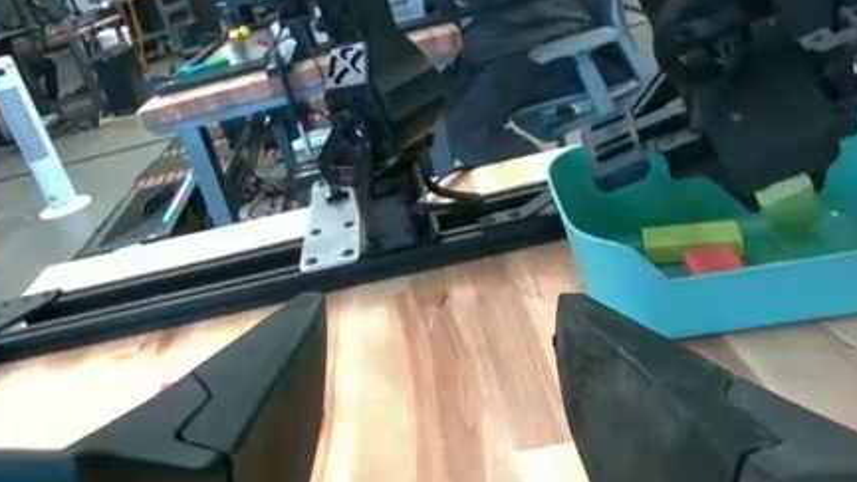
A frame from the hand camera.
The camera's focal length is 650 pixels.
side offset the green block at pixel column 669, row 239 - 18 centimetres right
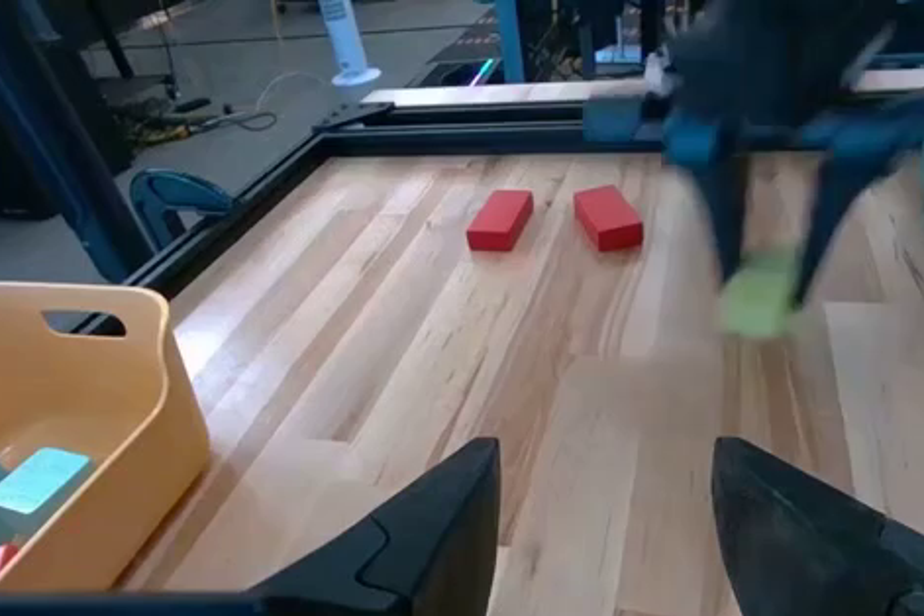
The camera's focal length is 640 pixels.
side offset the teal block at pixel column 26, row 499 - 22 centimetres left
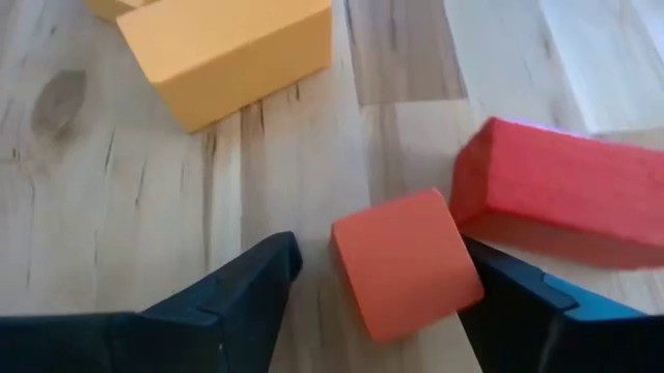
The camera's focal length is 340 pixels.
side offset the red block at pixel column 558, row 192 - 5 centimetres right
